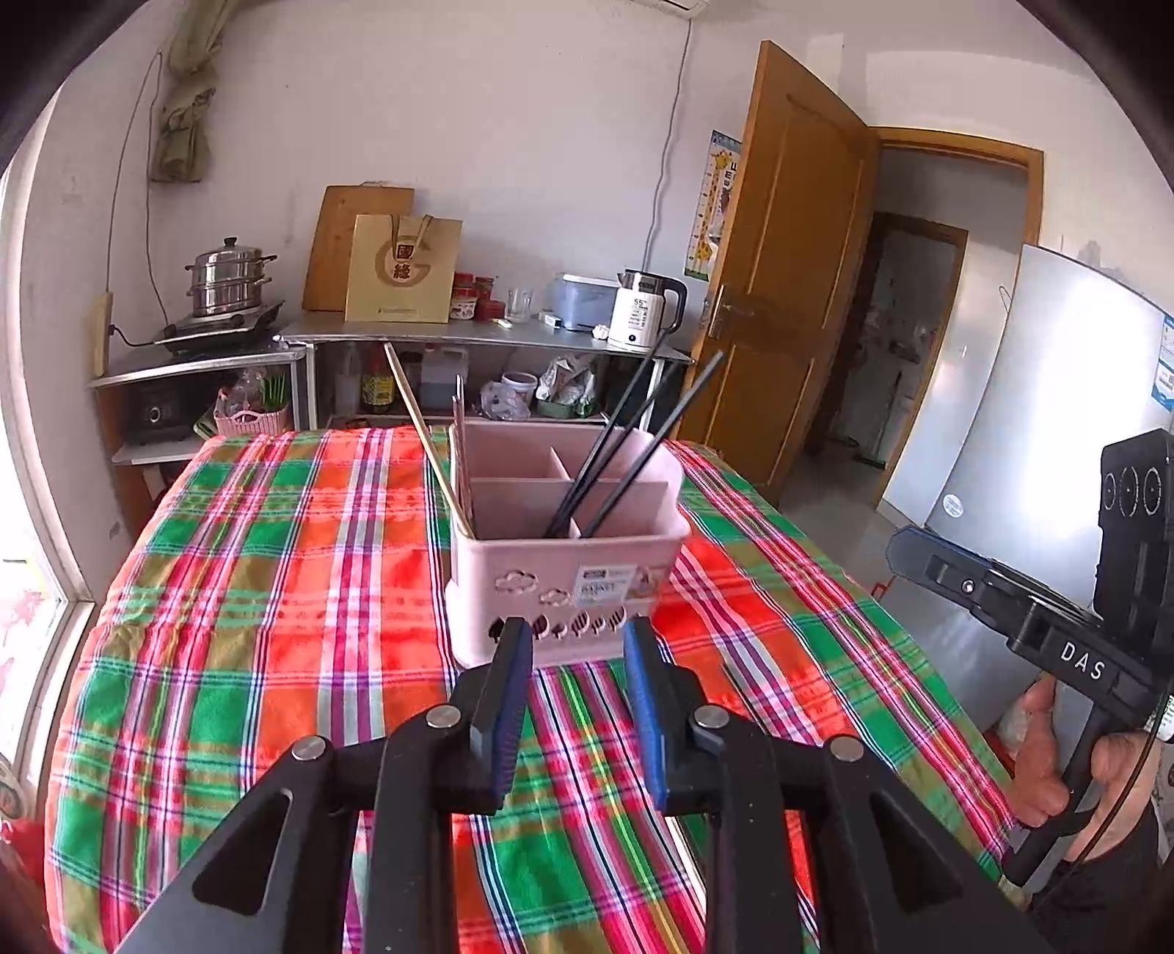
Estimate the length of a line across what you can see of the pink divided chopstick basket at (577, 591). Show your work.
Physical size ≈ 14.0 cm
Edges: (451, 543), (679, 549)
Apparent size = √((679 - 451)² + (549 - 543)²) = 228 px
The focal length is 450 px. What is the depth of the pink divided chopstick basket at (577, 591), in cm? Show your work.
Distance from the camera = focal length × physical size / apparent size = 450 × 14.0 / 228 = 27.6 cm
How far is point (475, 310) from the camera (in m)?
1.342
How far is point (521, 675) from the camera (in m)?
0.100
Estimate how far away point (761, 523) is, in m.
0.544
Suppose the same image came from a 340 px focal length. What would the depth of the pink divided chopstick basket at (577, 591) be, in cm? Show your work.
Distance from the camera = focal length × physical size / apparent size = 340 × 14.0 / 228 = 20.9 cm
